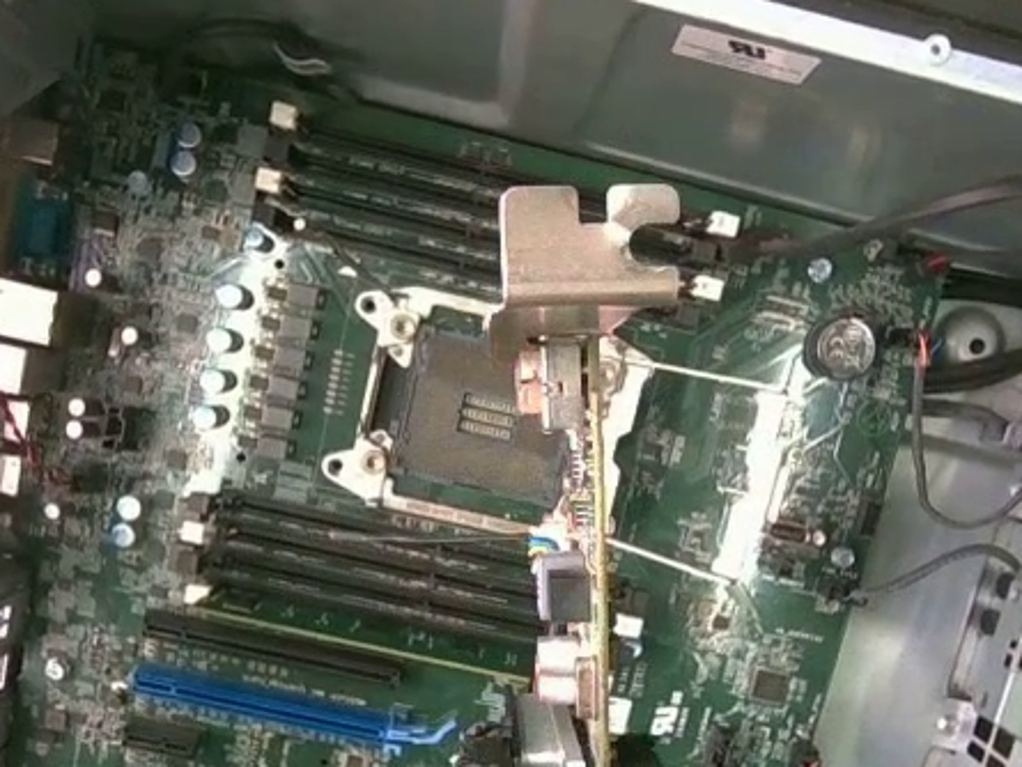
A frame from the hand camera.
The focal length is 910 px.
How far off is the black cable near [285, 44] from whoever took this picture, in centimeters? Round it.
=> 26 cm
